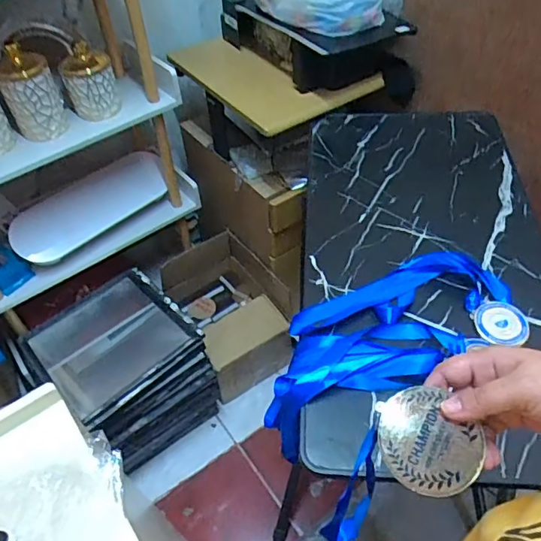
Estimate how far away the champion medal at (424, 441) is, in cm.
37.0
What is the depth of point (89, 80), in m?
1.099
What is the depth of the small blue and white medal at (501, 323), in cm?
72.9
